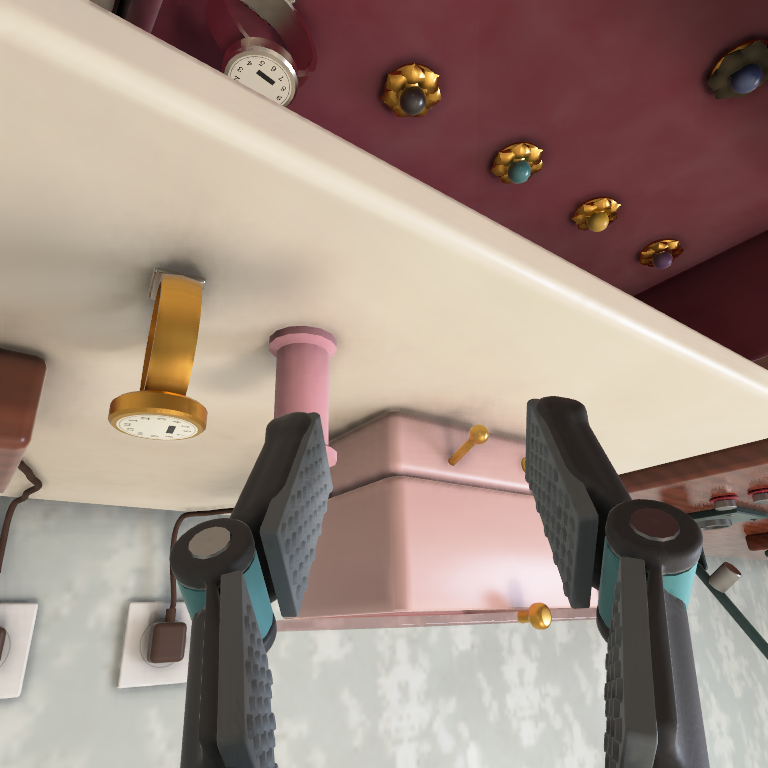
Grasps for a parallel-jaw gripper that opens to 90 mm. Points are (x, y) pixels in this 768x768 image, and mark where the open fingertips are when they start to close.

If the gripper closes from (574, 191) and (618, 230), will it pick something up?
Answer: Yes

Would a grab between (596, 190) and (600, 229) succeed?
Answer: Yes

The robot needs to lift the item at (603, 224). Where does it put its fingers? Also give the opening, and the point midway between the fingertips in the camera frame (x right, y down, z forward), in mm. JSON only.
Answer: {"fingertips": [[590, 182], [602, 237]], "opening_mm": 69, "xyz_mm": [163, -132, 424]}

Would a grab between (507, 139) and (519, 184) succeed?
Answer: Yes

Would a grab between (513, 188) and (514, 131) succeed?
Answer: Yes

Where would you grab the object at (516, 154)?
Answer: [[473, 173], [560, 149]]

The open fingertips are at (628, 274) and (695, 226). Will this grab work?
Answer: Yes

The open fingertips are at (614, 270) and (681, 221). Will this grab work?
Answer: No

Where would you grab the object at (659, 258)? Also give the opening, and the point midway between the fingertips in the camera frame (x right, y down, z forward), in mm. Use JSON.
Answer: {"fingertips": [[622, 264], [700, 239]], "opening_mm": 61, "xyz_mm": [236, -113, 474]}

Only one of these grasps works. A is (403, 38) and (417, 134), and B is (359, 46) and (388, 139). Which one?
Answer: A

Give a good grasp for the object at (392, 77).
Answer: [[363, 96], [460, 84]]

